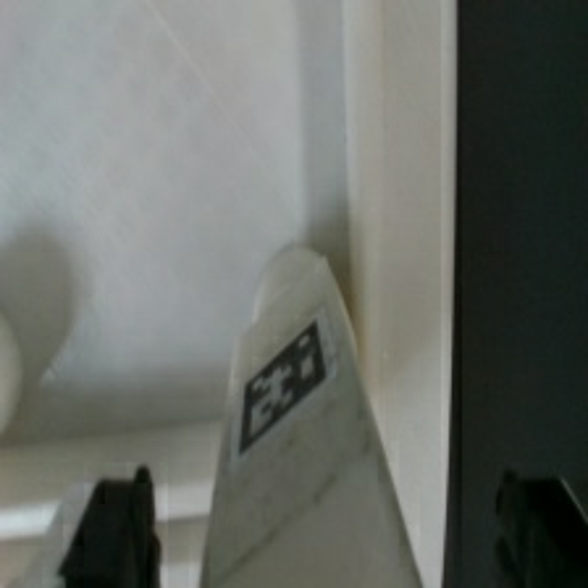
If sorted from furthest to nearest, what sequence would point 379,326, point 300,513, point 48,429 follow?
point 48,429 > point 379,326 > point 300,513

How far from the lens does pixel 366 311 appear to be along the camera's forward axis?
0.122m

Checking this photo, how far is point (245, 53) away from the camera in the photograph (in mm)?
131

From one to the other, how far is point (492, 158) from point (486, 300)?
29 mm

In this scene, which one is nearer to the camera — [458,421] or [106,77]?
[106,77]

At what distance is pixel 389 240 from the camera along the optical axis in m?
0.119

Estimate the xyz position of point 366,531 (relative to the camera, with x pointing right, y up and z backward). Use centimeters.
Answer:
(1.0, -2.0, -6.2)

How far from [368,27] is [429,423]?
6.9cm

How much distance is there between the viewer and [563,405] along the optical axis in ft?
0.519

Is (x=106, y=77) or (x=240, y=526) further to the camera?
(x=106, y=77)

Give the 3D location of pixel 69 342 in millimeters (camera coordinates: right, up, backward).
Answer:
(-78, -10, -142)

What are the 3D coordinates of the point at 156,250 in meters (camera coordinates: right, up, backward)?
(-0.047, 0.007, -0.139)

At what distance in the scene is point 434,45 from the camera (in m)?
0.111

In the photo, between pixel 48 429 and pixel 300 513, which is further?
pixel 48 429

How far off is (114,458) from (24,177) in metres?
0.058

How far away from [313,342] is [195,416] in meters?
0.067

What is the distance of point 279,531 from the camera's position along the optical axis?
0.214ft

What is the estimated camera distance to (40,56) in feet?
0.419

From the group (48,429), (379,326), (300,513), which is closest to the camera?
(300,513)

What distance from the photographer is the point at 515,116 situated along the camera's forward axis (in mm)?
140

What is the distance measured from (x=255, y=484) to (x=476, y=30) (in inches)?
4.38

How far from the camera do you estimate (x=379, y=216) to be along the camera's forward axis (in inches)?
4.62

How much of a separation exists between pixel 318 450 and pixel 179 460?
76 mm
